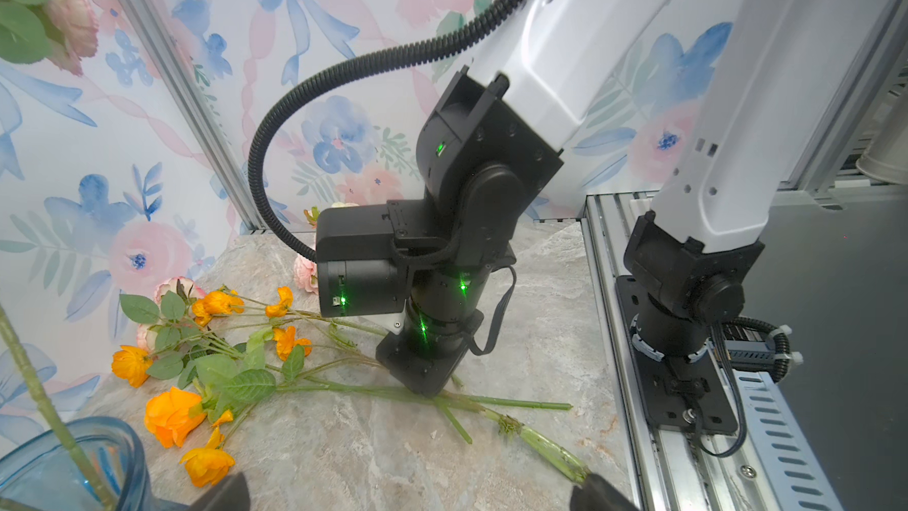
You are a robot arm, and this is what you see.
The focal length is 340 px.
Query: Looking at this frame, how far are the fingertips from the stem near (16, 506)?
Result: About 21.3 cm.
